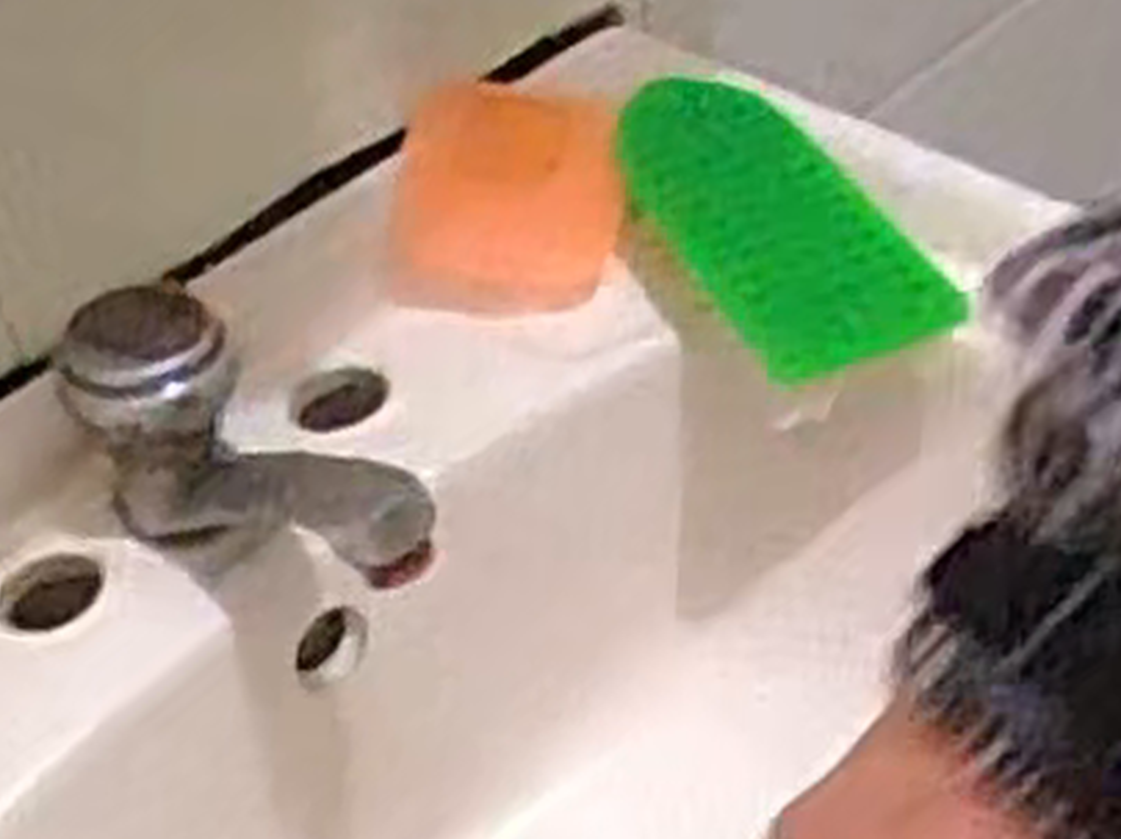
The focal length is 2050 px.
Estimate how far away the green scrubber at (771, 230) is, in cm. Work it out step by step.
Endpoints: (639, 85), (900, 355)
Real size ≈ 10.8 cm
Size in the image = √((900 - 639)² + (355 - 85)²) = 376 px
Depth = focal length × real size / size in the image = 2050 × 10.8 / 376 = 58.9 cm
